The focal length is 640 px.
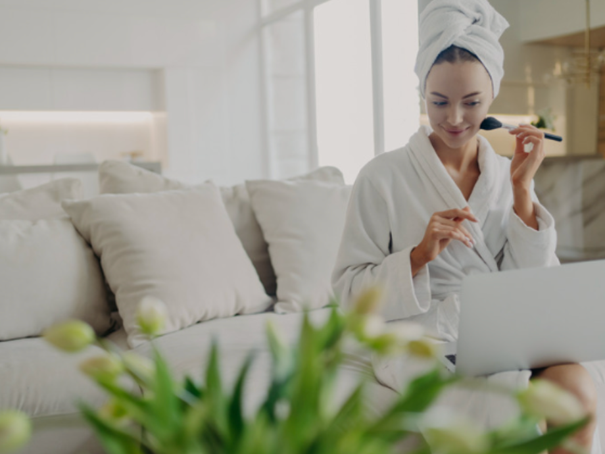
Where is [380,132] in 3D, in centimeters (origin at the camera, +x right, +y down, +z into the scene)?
(65, -79, 529)

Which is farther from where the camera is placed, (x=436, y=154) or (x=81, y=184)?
(x=81, y=184)

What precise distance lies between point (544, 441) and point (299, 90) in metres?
6.20

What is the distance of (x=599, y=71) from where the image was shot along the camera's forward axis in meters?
2.70

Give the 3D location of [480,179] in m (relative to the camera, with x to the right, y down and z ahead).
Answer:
(0.42, -0.11, 1.51)

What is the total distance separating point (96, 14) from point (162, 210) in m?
4.64

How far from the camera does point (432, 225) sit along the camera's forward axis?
1.29 meters

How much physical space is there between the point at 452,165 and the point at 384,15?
397 centimetres

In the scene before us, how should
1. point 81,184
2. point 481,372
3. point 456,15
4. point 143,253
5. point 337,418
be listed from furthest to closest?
1. point 81,184
2. point 143,253
3. point 456,15
4. point 481,372
5. point 337,418

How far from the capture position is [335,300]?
54 cm

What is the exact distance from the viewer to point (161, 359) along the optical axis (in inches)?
18.5

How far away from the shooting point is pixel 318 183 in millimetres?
2201

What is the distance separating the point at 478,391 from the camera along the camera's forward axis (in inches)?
46.0

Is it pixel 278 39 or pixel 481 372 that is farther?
pixel 278 39

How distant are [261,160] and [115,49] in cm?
189

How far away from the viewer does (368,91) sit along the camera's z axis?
541cm

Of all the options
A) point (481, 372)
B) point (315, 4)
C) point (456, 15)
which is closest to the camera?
point (481, 372)

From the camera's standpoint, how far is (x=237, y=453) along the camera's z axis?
45 centimetres

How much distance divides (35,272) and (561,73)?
2.34 metres

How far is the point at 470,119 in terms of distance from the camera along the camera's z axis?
1.42 meters

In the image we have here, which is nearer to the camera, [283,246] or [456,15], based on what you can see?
[456,15]

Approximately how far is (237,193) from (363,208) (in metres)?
0.81

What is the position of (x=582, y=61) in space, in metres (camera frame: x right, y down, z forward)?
(1.22, -0.72, 2.75)
